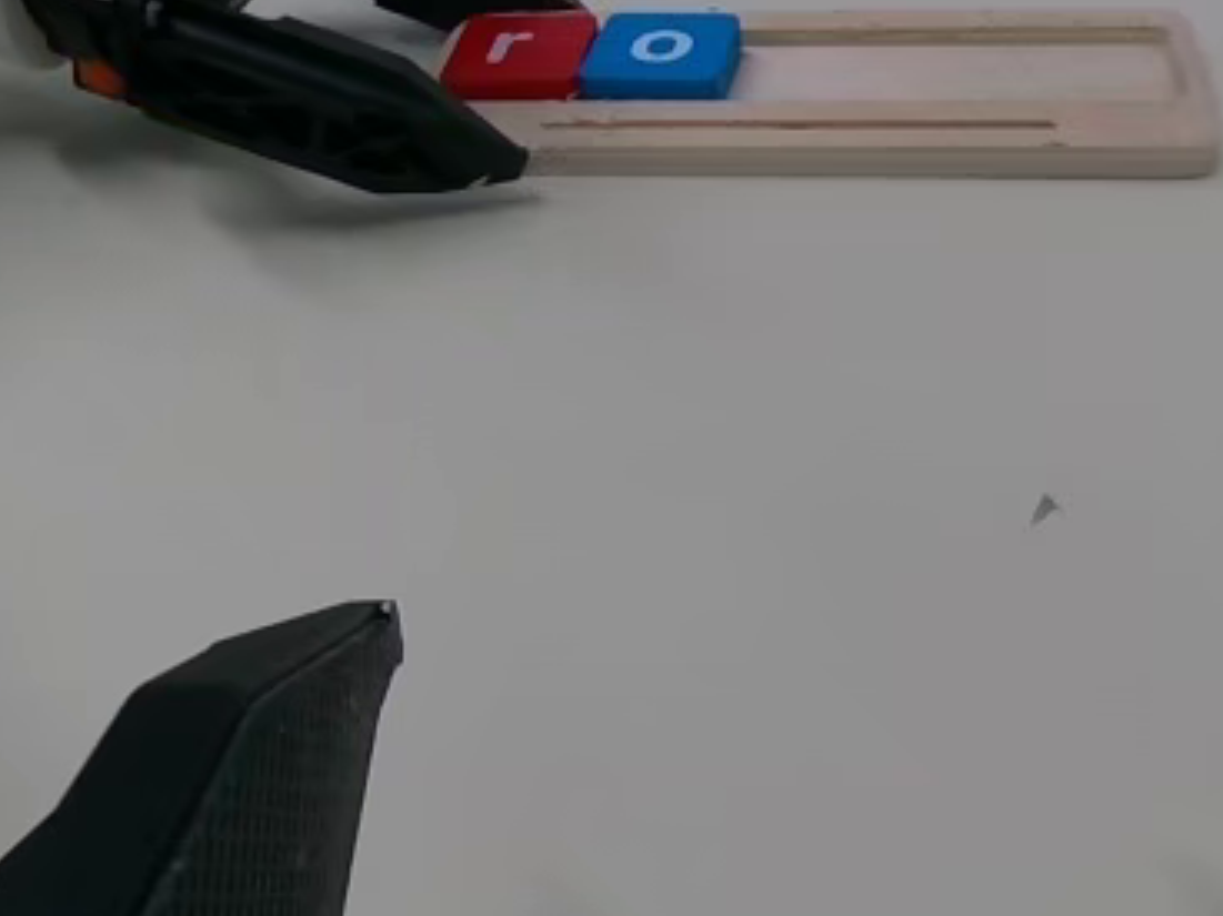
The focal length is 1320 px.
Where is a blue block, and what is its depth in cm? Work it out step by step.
Pixel: (648, 54)
Opposite edges: (588, 56), (738, 56)
Span in pixels = 738 - 588 = 150 px
Real span ≈ 3.3 cm
Distance = focal length × real span / span in pixels = 1320 × 3.3 / 150 = 29.0 cm
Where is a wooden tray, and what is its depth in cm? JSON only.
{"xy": [841, 94], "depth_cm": 28.6}
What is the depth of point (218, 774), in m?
0.069
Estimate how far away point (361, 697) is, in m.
0.095
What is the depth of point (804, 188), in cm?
26.5
